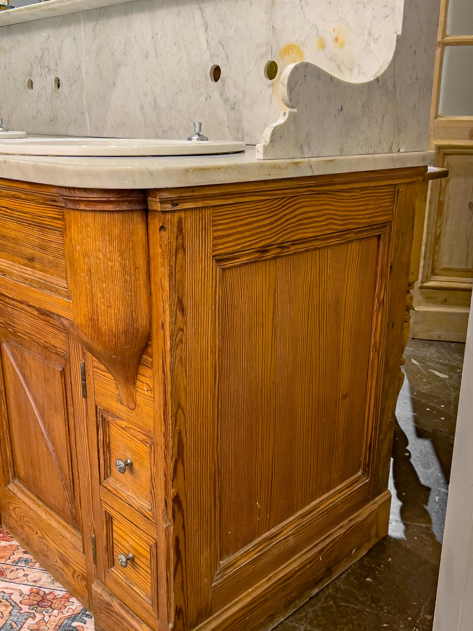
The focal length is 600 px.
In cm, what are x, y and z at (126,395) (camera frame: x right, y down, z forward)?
(-20, 15, 112)

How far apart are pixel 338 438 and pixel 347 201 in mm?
607

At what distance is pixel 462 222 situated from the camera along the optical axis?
10.9ft

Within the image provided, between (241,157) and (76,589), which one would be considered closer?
(241,157)

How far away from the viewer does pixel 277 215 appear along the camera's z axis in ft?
3.81

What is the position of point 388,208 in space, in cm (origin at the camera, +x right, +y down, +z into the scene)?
(37, -26, 145)

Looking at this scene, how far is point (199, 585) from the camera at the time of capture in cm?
123

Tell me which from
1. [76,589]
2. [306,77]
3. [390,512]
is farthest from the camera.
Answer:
[390,512]

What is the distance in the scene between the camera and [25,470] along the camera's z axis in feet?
5.35

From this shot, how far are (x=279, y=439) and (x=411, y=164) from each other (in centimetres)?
71

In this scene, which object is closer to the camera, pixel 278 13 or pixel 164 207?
pixel 164 207

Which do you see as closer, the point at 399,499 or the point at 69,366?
the point at 69,366

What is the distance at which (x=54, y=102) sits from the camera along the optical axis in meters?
2.40

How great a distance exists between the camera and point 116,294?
38.7 inches

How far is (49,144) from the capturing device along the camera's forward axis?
1.33 m

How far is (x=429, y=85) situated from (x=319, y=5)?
324 mm

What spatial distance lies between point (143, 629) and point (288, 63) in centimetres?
136

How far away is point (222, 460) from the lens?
1.23 metres

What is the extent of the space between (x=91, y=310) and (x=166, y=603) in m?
0.61

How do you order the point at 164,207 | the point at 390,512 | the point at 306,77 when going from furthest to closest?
the point at 390,512
the point at 306,77
the point at 164,207

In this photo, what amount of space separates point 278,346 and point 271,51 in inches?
31.2

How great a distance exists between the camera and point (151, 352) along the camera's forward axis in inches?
42.2

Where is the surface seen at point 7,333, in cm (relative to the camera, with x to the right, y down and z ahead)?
(-58, 5, 152)
